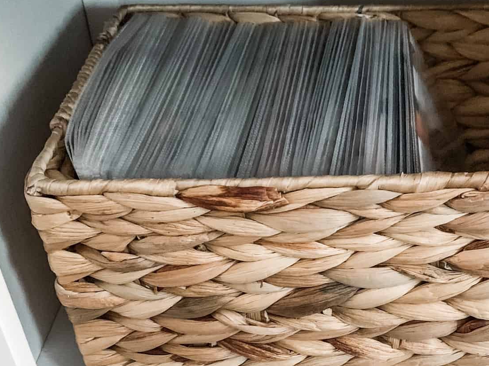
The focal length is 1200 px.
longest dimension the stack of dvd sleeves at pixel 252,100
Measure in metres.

Taking its longest dimension, the stack of dvd sleeves at pixel 252,100 measures about 0.235 m.

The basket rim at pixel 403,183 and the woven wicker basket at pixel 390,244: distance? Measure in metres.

From the basket rim at pixel 403,183 to the woven wicker basket at pixel 390,244 it is 0.046 m.

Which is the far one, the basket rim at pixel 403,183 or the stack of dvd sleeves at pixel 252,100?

Depth comparison of the basket rim at pixel 403,183 and the stack of dvd sleeves at pixel 252,100: the farther is the stack of dvd sleeves.

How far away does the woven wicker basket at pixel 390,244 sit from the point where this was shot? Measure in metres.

The woven wicker basket at pixel 390,244 appears at a camera distance of 0.720 m.

